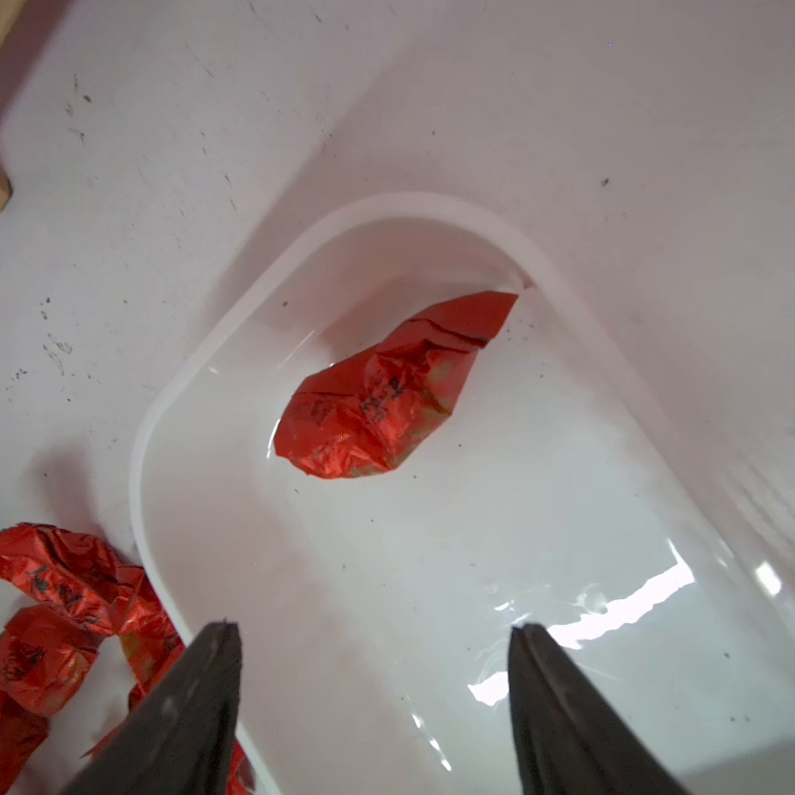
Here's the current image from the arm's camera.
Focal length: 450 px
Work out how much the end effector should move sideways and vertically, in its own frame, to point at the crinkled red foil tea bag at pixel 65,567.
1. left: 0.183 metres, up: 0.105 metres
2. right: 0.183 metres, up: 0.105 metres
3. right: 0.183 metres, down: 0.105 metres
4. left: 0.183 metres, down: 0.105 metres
4.
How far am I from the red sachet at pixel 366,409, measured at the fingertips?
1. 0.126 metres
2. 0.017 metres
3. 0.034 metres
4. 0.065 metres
4.
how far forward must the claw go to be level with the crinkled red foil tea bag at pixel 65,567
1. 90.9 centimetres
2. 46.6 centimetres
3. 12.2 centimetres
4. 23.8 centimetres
3.
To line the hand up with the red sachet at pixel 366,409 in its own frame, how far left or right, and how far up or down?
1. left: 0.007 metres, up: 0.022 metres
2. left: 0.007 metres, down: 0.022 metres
1.
